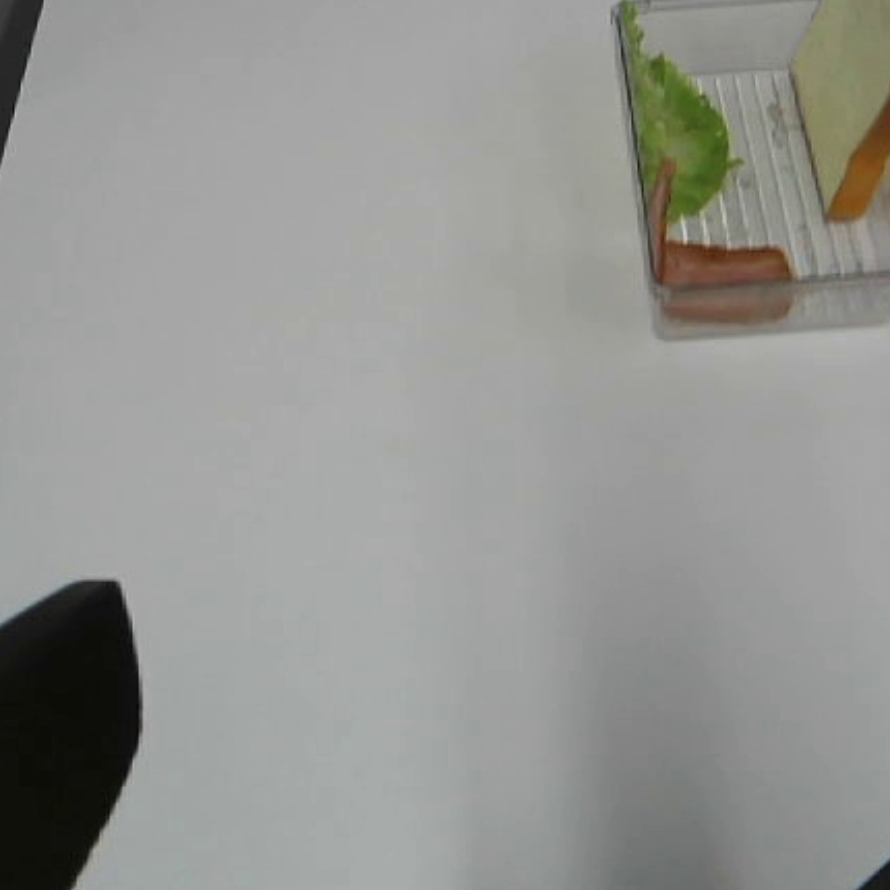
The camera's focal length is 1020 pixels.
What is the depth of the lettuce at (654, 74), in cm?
54.1
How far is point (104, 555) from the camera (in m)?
0.46
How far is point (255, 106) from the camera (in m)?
0.58
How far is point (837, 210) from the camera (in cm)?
53.2
